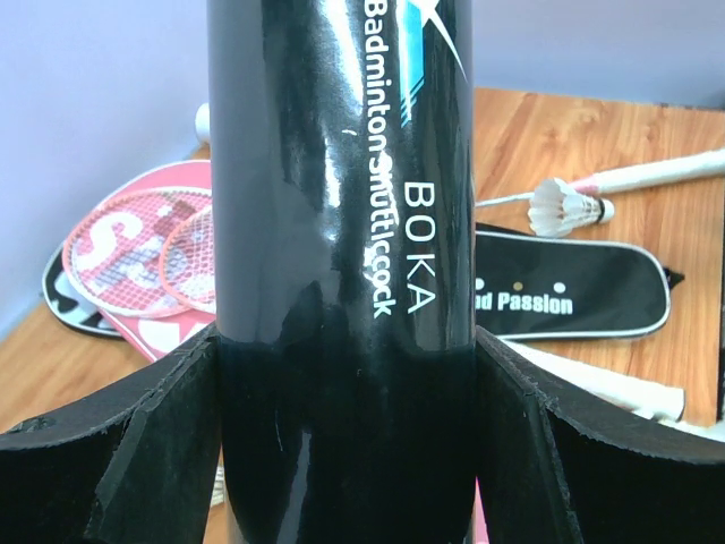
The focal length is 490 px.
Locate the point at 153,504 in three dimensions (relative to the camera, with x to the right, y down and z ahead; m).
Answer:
(-0.038, 0.042, 0.086)

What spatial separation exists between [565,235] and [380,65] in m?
0.491

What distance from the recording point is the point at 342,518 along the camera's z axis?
9.9cm

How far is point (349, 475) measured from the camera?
0.324 ft

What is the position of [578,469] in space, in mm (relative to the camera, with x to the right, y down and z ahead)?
(34, 31, 76)

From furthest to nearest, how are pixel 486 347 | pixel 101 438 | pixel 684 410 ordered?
pixel 684 410, pixel 486 347, pixel 101 438

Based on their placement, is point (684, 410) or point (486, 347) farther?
point (684, 410)

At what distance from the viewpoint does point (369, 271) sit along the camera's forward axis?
98 millimetres

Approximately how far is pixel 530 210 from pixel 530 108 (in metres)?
0.238

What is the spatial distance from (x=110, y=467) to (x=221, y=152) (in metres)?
0.067

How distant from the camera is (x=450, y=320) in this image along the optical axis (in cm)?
10.6

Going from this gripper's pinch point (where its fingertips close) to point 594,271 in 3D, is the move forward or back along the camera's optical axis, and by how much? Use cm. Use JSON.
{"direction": "forward", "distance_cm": 33.0}

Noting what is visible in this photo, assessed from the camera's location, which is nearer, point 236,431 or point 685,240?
point 236,431

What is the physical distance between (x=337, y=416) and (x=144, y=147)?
0.717 metres

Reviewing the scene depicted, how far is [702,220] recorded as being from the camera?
21.07 inches

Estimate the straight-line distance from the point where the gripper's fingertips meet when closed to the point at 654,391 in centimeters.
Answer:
34.8

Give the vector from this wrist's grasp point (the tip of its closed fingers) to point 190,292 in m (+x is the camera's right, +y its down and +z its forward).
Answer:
(-0.180, 0.004, 0.372)

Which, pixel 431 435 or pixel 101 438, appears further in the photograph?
pixel 431 435

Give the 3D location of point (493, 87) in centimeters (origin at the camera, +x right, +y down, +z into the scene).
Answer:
(22.4, -31.6, 84.4)

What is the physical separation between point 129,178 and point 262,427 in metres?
0.691

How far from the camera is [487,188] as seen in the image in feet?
2.016

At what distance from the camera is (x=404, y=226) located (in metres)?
0.100

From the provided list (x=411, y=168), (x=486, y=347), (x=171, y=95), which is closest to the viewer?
(x=411, y=168)

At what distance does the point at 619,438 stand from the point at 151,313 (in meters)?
0.501

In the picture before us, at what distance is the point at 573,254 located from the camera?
1.624ft

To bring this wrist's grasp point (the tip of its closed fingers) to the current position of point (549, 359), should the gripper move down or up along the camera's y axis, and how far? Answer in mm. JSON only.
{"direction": "down", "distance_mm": 57}

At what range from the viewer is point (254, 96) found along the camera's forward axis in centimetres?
10.1
